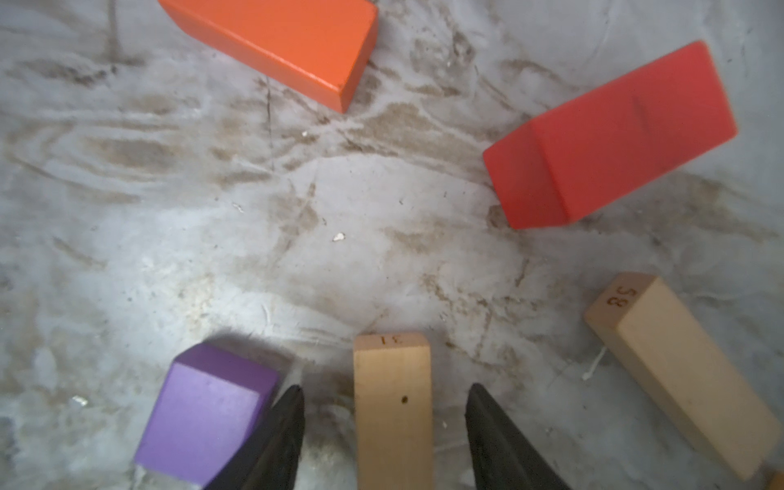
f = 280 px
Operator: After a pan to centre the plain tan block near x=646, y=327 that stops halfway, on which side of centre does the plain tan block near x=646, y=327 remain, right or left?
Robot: Right
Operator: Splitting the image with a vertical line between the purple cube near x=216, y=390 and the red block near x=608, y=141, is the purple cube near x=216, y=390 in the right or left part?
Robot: Left
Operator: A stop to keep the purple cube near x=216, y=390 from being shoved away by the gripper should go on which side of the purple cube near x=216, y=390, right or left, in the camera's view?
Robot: Left
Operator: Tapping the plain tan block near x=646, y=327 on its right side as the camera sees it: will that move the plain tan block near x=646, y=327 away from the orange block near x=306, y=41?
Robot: No
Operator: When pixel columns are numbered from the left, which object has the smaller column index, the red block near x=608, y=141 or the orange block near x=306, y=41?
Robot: The orange block
